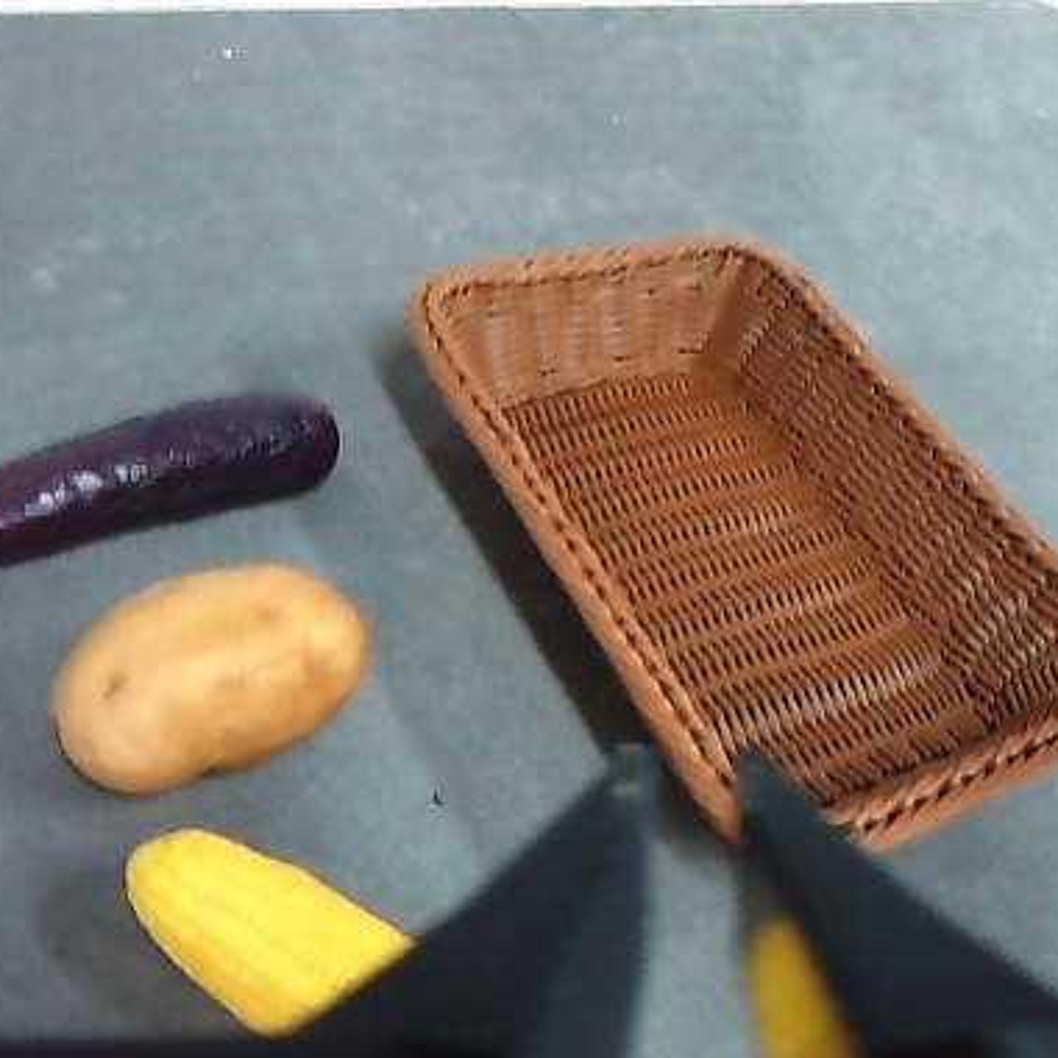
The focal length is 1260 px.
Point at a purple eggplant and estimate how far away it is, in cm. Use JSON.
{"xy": [115, 480], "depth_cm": 44.3}
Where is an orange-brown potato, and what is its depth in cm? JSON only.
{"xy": [212, 677], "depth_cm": 37.5}
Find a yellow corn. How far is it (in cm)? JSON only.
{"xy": [254, 928], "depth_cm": 34.1}
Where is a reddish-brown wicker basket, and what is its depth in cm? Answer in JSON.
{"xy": [772, 516], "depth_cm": 55.5}
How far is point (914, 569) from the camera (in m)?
0.54
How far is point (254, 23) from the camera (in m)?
0.73
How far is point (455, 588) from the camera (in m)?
0.49
